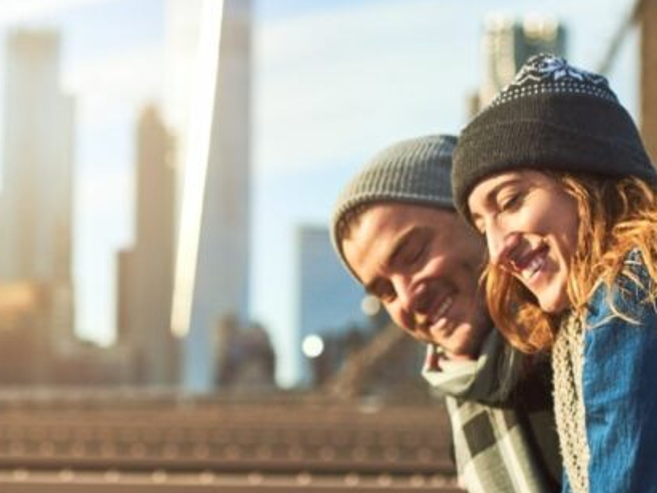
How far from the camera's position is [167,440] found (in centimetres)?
1799

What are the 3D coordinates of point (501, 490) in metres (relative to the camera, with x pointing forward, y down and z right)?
(3.36, 0.40, 0.28)

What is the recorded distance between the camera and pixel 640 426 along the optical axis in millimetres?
2620

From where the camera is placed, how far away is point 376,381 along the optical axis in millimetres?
77860

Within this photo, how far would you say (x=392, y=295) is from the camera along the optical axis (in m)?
3.57

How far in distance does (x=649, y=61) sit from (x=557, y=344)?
158ft

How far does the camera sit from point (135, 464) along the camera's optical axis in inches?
452

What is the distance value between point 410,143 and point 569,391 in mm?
785

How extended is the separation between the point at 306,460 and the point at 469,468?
8.34m

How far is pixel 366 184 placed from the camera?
3.51 meters

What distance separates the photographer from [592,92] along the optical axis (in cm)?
287

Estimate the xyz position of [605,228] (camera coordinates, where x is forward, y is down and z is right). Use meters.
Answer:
(2.78, -0.02, 0.37)

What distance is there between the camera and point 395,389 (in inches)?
2837

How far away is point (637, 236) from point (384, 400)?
60821 millimetres

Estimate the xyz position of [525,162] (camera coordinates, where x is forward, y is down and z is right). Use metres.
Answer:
(2.82, -0.12, 0.27)

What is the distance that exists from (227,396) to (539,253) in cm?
6176

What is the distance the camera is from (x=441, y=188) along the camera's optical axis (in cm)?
344
